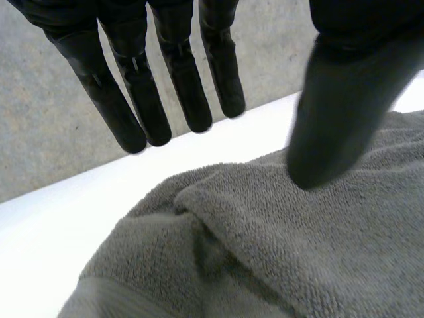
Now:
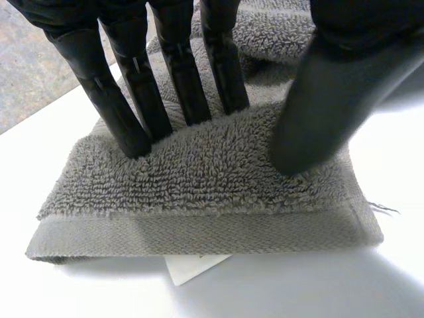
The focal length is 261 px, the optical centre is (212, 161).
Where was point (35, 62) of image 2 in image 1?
[36, 150]
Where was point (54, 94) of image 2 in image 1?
[45, 181]
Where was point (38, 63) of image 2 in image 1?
[38, 152]
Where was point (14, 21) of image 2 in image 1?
[30, 115]
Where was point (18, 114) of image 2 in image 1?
[0, 196]
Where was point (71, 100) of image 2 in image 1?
[59, 195]
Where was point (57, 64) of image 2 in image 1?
[57, 154]
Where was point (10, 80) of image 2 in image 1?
[6, 163]
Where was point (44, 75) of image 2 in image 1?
[40, 162]
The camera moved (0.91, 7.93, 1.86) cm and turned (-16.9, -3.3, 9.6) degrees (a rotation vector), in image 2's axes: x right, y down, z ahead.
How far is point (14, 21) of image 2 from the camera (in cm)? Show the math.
Match in image 1: (30, 115)
Lens distortion: small
With the camera's turn undone = (30, 115) rotated by (16.9, 3.3, -9.6) degrees = (26, 66)
Parallax in y = 66 − 21 = 45 px
Pixels from centre = 66 − 161 = -95 px
Depth = (focal length × move down − pixels from centre × move ahead) / parallax = (261 × 7.93 − (-95) × 1.86) / 45 = (2069.73 − (-176.7)) / 45 = 2246.43 / 45 = 49.9 cm
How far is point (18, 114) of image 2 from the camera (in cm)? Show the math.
Match in image 1: (0, 196)
Lens distortion: small
With the camera's turn undone = (0, 196) rotated by (16.9, 3.3, -9.6) degrees = (29, 151)
Parallax in y = 151 − 114 = 37 px
Pixels from centre = 151 − 161 = -10 px
Depth = (focal length × move down − pixels from centre × move ahead) / parallax = (261 × 7.93 − (-10) × 1.86) / 37 = (2069.73 − (-18.6)) / 37 = 2088.33 / 37 = 56.4 cm
